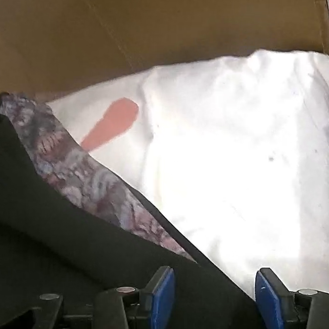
[INFO] less depth (point (x=149, y=150) vs the white pillow at (x=248, y=155)): The white pillow at (x=248, y=155)
[INFO] point (x=155, y=37) depth: 36.5 centimeters
[INFO] camera distance difference point (x=239, y=162) vs point (x=188, y=280): 8.2 centimeters
[INFO] Distance (point (x=188, y=280), the white pillow at (x=248, y=155)): 11.0 centimeters
